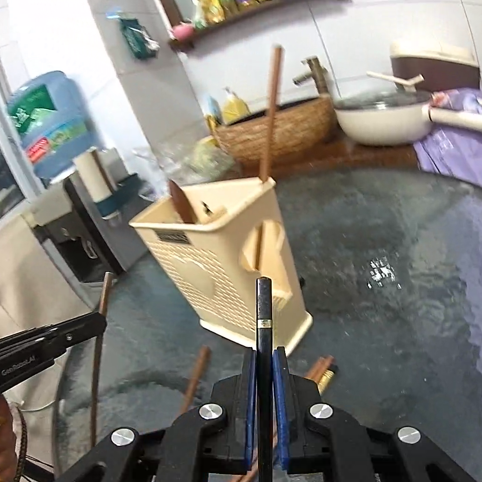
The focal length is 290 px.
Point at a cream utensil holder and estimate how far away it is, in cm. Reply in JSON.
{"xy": [209, 257], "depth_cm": 20.8}
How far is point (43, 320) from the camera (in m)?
0.907
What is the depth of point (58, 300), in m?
0.979
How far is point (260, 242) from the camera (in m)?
0.221
